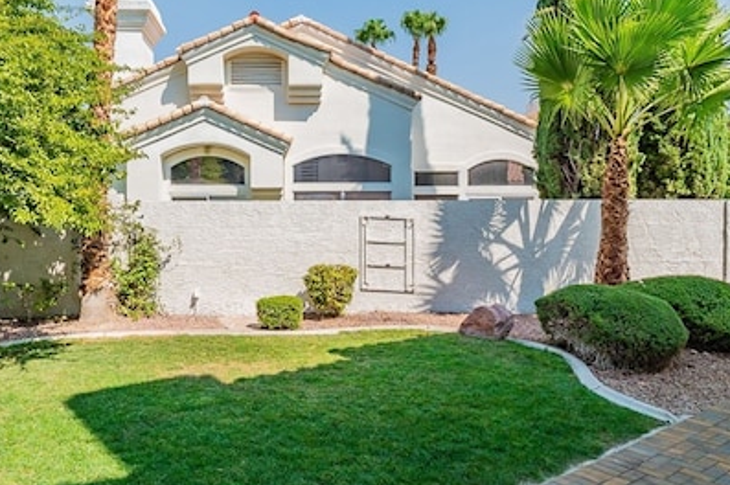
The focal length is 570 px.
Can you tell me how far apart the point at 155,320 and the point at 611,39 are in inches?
418

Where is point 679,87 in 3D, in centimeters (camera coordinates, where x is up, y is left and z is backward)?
(292, -580, -1127)

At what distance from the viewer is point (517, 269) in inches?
536

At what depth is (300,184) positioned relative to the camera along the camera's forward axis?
18.5 m

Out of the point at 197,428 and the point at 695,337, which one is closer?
the point at 197,428

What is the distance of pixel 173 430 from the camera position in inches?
231

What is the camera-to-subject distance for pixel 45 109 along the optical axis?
7635 mm

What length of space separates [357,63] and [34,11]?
590 inches

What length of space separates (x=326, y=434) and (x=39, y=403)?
12.2ft

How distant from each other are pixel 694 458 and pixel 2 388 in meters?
8.22

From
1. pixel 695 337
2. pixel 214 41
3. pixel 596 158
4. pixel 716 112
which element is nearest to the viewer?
pixel 695 337

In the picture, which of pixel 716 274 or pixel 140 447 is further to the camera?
pixel 716 274

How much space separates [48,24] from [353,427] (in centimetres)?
770

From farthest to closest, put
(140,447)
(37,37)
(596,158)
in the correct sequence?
(596,158)
(37,37)
(140,447)

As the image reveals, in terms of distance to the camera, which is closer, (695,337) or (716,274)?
(695,337)

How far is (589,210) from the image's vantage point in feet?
44.8

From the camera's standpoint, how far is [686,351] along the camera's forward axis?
9916 millimetres

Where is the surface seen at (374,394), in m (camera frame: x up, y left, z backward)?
(-1.94, -0.08, -7.35)

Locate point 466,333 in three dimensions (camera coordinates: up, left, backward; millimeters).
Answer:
(-1702, -1838, -10945)

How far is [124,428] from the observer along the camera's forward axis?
19.4ft

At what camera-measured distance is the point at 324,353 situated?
9.69 meters

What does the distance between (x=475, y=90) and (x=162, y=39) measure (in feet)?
41.2

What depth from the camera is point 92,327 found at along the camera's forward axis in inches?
452
